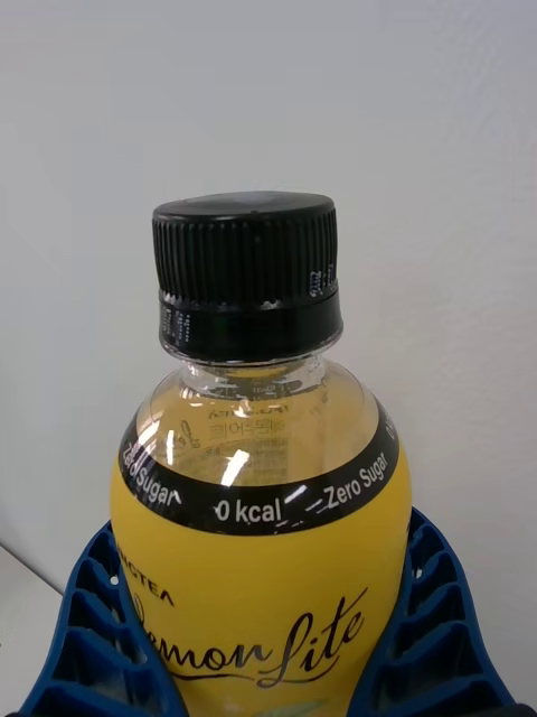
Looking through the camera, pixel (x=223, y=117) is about 8 inches away.
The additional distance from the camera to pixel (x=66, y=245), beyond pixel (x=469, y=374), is 4 inches.
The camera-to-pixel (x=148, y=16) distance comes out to 8 inches.
